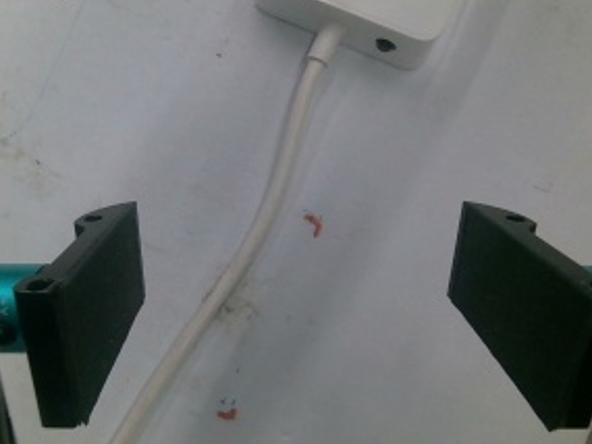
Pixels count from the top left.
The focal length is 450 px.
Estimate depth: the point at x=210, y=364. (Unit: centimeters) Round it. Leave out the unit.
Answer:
21
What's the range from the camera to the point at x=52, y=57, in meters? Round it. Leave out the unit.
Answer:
0.22
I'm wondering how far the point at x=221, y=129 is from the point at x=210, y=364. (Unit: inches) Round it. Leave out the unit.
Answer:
4
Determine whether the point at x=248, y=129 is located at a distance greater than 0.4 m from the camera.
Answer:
No.
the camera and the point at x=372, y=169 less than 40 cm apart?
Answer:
Yes.
